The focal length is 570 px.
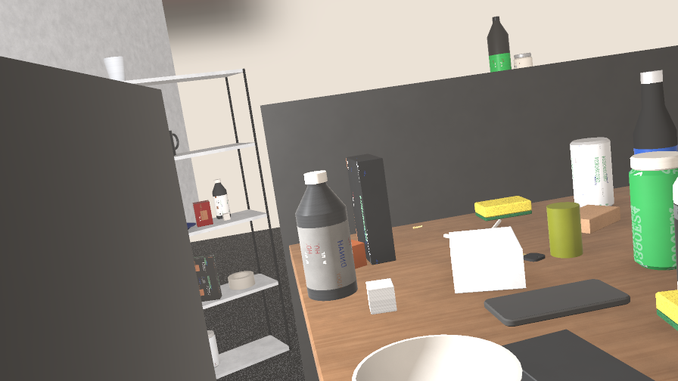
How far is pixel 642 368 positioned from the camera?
0.482m

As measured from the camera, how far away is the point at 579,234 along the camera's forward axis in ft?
2.562

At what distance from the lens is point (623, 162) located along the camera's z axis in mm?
1252

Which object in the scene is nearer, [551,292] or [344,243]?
[551,292]

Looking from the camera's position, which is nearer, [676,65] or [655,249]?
[655,249]

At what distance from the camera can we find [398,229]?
1.079m

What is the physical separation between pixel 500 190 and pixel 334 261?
599mm

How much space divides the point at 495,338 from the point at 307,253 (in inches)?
10.74

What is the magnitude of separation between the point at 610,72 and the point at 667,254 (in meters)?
0.659

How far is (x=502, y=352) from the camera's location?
0.459 m

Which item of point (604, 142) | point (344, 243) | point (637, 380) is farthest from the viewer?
point (604, 142)

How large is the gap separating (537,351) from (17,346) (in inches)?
14.88

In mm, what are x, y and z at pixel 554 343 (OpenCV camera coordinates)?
(180, 128, 477)

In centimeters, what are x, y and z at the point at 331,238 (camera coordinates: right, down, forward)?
(-0.9, 6.2, 73.9)

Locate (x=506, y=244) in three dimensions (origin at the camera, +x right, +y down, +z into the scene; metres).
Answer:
(0.209, 0.067, 0.711)

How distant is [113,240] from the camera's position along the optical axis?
1.867 feet

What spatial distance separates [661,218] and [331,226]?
1.298 ft

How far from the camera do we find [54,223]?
42.2 centimetres

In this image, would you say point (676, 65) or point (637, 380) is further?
point (676, 65)

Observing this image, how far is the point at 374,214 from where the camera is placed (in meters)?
0.869

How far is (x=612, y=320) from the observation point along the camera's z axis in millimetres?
577

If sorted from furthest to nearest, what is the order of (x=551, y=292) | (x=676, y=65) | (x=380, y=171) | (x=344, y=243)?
(x=676, y=65), (x=380, y=171), (x=344, y=243), (x=551, y=292)

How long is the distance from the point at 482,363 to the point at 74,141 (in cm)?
39.9
